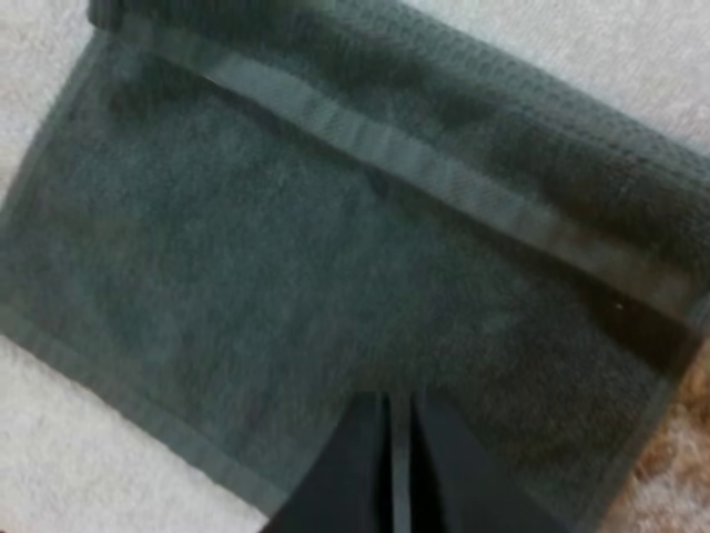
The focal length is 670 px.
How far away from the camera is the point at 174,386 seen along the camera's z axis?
30.9 centimetres

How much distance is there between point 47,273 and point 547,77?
0.247 meters

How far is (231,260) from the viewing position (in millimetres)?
309

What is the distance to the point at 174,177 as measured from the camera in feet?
1.040

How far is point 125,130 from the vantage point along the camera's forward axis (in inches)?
12.76

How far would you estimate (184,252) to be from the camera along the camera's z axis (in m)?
0.313

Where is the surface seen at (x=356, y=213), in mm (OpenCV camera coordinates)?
(-3, -28, 300)

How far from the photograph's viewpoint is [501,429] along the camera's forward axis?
282mm

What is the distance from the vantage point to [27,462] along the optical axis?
1.045ft

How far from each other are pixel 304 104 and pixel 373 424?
237mm

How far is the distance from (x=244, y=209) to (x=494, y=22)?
0.455ft

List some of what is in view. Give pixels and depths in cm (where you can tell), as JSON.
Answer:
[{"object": "folded towel", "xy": [333, 244], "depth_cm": 30.1}, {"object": "hem band", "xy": [444, 167]}, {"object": "mat", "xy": [67, 478], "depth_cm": 31.4}]

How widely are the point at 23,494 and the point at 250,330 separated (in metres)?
0.133

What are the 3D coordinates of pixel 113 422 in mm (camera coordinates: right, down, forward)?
(-114, 67, 312)

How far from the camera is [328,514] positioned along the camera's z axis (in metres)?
0.072
